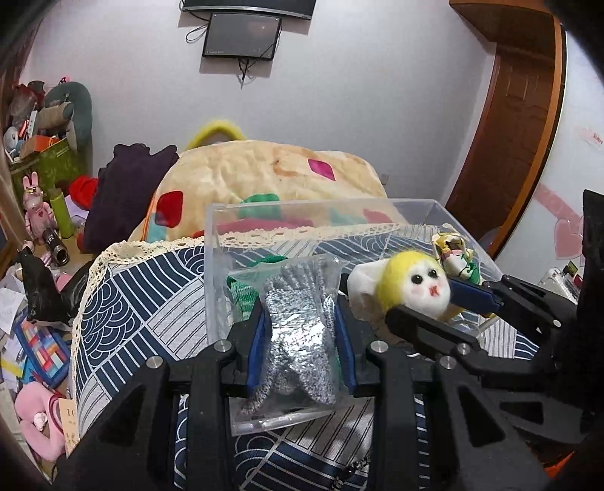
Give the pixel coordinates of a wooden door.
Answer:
[510,132]

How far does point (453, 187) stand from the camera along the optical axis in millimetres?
1932

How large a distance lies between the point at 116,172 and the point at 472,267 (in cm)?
72.8

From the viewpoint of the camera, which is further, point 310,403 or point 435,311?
point 435,311

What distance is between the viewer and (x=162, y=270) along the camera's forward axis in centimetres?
20.8

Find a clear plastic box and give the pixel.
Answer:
[227,227]

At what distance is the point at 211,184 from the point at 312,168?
305mm

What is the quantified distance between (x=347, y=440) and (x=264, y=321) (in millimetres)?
119

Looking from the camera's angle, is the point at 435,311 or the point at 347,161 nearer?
the point at 435,311

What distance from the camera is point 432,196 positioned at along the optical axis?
207.0 centimetres

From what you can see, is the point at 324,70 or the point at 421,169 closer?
the point at 324,70

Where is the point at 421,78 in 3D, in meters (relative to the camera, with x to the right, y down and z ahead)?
(0.892, -1.238, 1.235)

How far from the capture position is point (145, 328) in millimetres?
159

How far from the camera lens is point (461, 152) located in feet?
5.780

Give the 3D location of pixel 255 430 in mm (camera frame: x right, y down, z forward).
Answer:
(-20, 78, 73)

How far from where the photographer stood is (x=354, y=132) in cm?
145.8

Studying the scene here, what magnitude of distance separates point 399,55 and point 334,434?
185.5cm

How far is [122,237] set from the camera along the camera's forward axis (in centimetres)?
42.9

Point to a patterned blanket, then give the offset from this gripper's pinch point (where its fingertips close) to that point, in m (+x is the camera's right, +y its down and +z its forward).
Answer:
(264, 178), offset (-0.097, -0.205, 0.444)

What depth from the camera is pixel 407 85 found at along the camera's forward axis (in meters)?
1.262
